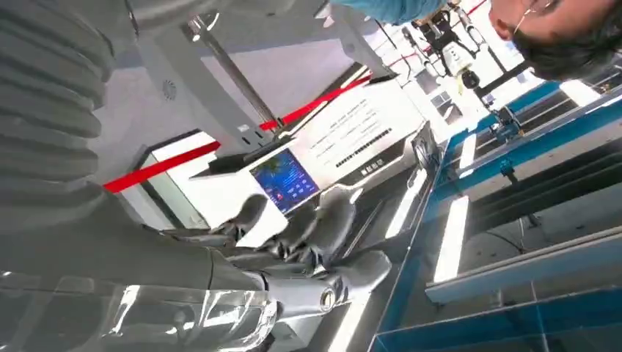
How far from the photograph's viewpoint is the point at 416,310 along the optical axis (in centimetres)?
255.0

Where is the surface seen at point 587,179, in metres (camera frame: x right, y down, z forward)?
(2.377, 0.007, 2.704)

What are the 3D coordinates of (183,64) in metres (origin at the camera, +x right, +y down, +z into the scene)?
(-0.599, -0.532, 1.469)

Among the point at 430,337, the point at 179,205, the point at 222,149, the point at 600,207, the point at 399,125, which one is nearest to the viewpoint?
the point at 222,149

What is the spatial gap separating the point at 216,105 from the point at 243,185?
2.403 meters

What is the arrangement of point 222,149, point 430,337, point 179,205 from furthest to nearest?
point 179,205 > point 430,337 > point 222,149

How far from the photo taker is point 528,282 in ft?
6.902

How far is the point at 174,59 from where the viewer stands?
1453 mm

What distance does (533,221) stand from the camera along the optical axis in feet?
9.557

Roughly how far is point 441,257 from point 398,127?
3.619 meters

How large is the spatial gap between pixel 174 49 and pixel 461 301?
250.7 centimetres

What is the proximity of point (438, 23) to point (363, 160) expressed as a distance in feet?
9.815

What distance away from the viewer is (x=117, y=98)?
7.106 ft

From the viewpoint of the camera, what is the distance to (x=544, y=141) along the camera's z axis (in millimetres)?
3342

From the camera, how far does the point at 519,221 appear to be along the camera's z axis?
2.953 metres

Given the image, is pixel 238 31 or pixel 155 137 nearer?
pixel 238 31

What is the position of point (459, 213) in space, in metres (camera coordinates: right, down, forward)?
(1.461, 0.349, 3.128)

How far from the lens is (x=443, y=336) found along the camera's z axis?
2.084 m

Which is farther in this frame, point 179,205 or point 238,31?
point 179,205

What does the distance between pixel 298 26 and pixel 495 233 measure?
2775mm

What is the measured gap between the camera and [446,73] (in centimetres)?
377.5

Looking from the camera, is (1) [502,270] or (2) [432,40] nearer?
(1) [502,270]

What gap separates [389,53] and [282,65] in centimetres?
188.4
